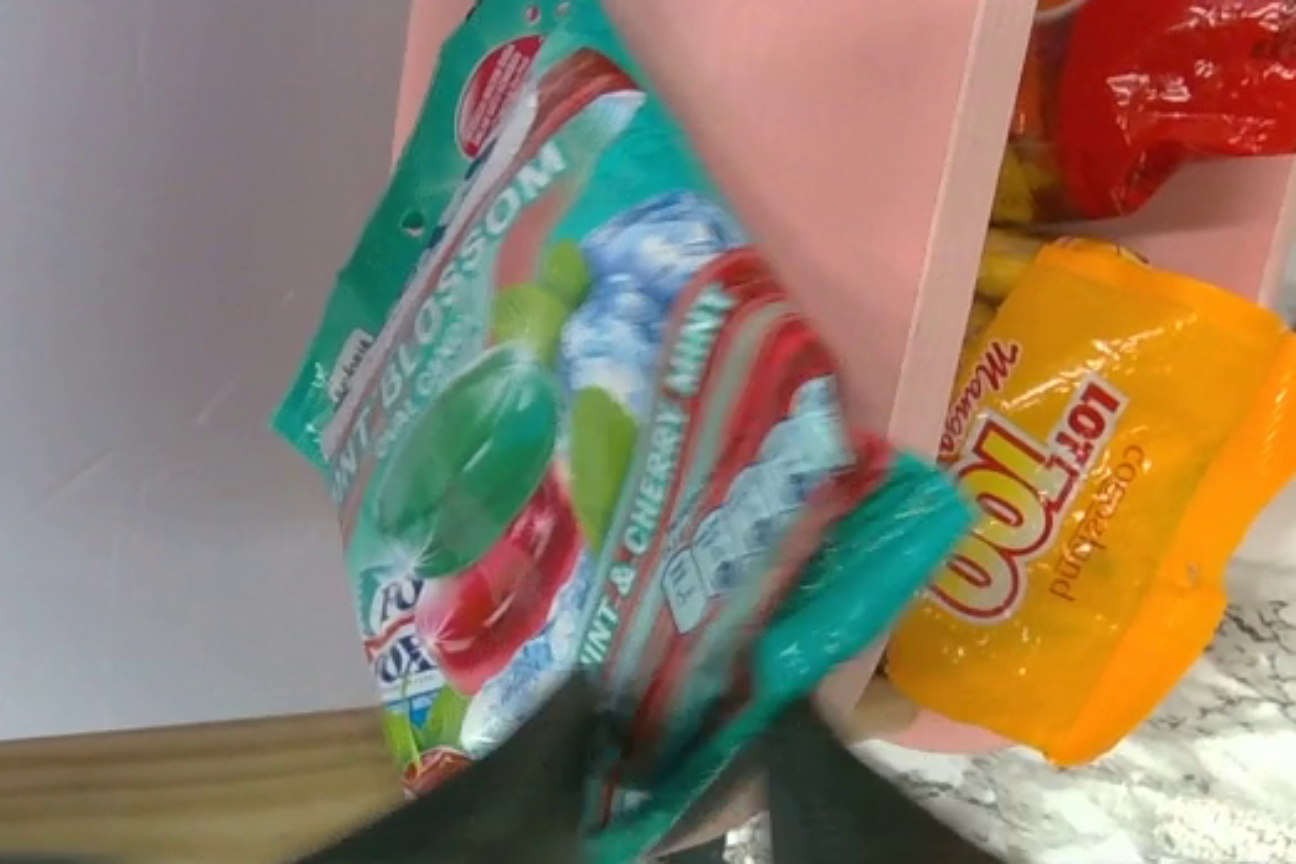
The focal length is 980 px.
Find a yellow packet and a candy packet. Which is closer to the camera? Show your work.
Yellow packet: at (1135, 405), depth ≈ 23.8 cm
Candy packet: at (567, 413), depth ≈ 16.0 cm
Comparison: 16.0 < 23.8
Closer: candy packet
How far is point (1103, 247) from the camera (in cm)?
24.7
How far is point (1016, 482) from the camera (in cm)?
24.7
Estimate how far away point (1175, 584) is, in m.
0.25
